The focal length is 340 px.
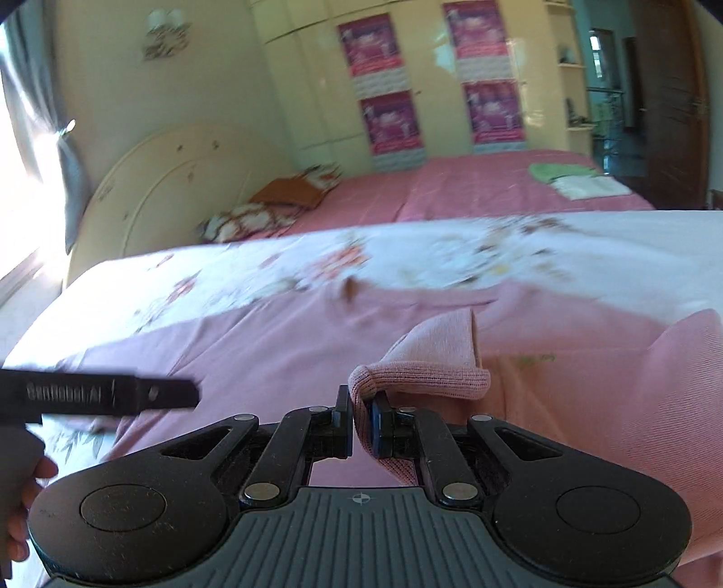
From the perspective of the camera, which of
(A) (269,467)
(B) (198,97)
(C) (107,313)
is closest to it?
(A) (269,467)

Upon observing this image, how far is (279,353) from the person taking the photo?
308mm

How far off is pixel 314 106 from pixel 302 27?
2.167ft

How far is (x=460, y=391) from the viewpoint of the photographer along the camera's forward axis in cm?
12.6

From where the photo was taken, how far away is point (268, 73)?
2.00m

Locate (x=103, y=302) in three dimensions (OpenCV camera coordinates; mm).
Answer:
(-551, -20, 565)

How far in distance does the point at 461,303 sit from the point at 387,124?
2267mm

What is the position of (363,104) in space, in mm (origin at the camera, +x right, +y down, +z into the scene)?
(12, -1475, 2073)

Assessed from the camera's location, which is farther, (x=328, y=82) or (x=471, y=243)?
(x=328, y=82)

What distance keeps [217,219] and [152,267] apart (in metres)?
0.89

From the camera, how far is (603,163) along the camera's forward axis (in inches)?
106.15

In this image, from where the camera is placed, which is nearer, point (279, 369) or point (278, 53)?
point (279, 369)

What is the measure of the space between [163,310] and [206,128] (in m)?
1.49

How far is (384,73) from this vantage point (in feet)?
6.22

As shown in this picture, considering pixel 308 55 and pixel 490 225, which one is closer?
pixel 490 225

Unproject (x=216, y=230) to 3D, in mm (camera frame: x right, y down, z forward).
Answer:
(-643, -362, 1365)

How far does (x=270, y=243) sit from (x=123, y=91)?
1353 millimetres

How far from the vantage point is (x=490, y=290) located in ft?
0.98

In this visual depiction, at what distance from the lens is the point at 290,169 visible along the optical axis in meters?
2.30

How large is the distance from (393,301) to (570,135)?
8.467ft

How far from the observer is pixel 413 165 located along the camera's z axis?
2267 millimetres

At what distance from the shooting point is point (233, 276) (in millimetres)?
484

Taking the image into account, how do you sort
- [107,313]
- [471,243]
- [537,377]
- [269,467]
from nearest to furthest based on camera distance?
[269,467] < [537,377] < [471,243] < [107,313]
